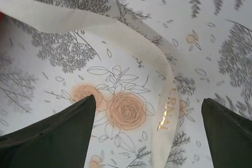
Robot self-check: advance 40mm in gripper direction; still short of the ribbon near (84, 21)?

yes

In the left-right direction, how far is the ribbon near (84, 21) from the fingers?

For the ribbon near (84, 21): 52mm left.

